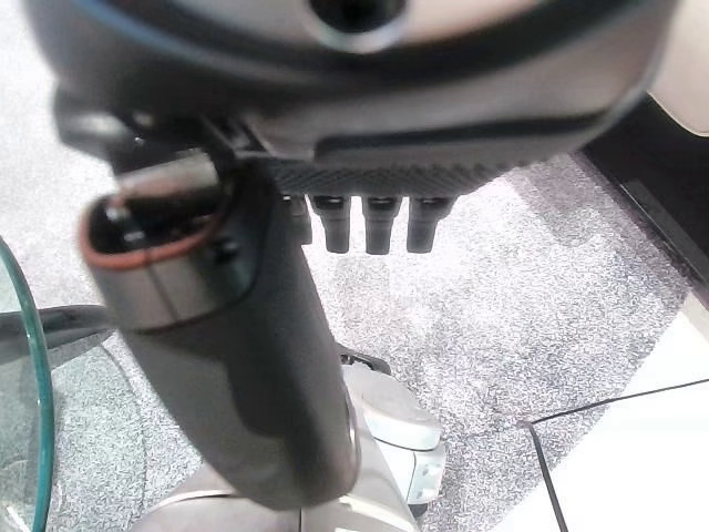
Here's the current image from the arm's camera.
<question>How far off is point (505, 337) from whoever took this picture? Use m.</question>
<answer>~0.613 meters</answer>
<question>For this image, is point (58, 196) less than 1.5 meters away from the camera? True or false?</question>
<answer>true</answer>
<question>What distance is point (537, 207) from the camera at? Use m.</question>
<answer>~0.647 meters</answer>
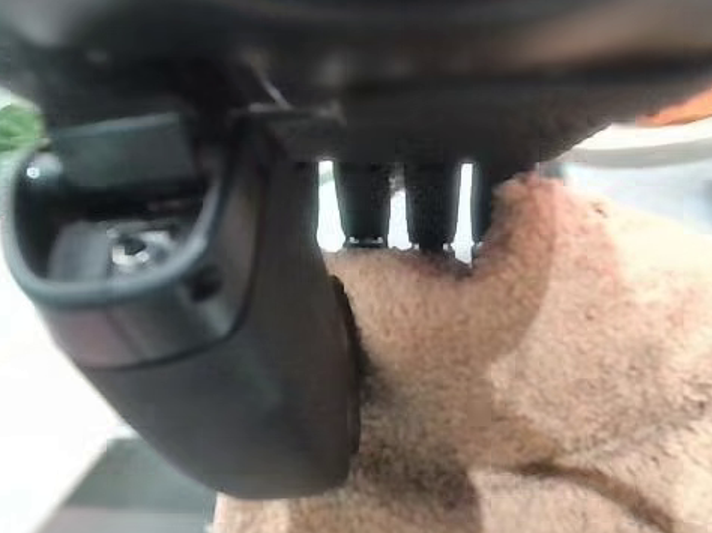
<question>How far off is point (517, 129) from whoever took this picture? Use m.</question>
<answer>~0.066 meters</answer>
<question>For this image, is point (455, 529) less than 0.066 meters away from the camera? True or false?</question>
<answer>false</answer>
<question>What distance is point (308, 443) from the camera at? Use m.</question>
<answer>~0.078 meters</answer>
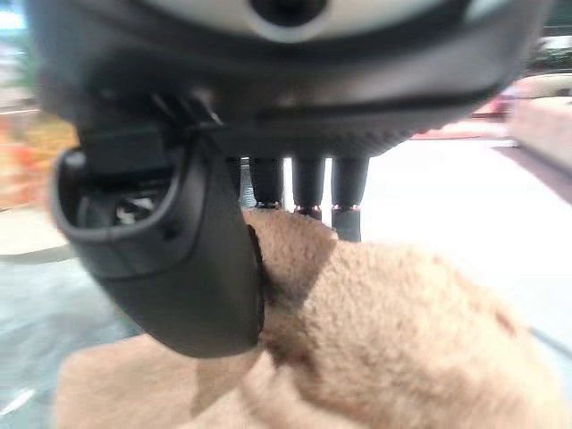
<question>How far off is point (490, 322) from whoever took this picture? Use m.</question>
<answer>~0.088 meters</answer>
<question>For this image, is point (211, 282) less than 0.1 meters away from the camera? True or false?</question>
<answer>true</answer>
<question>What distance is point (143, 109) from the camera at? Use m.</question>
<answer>~0.050 meters</answer>
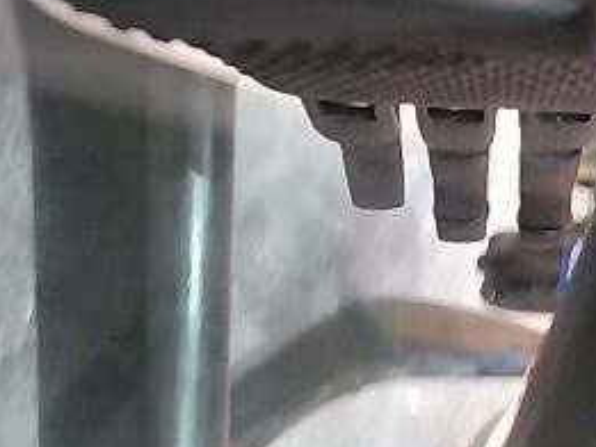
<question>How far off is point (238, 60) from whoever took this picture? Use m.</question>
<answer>~0.089 meters</answer>
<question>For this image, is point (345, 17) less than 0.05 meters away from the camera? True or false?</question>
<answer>false</answer>
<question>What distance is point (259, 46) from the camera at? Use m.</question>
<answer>~0.084 meters</answer>
